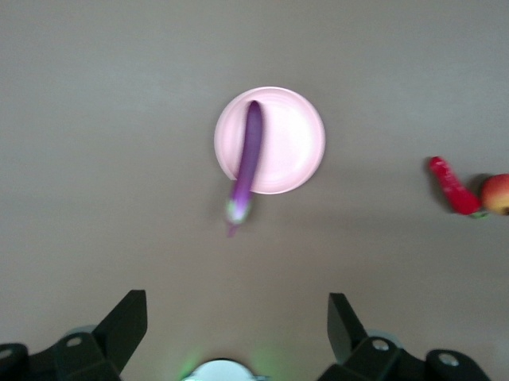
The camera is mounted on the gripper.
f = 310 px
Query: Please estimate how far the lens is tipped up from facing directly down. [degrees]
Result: 12
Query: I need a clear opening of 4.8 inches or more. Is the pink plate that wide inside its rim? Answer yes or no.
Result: Yes
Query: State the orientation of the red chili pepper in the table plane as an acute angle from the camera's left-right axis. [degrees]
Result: 45
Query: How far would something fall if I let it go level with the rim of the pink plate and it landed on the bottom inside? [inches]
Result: 0.7
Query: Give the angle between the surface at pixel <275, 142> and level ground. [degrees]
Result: 1
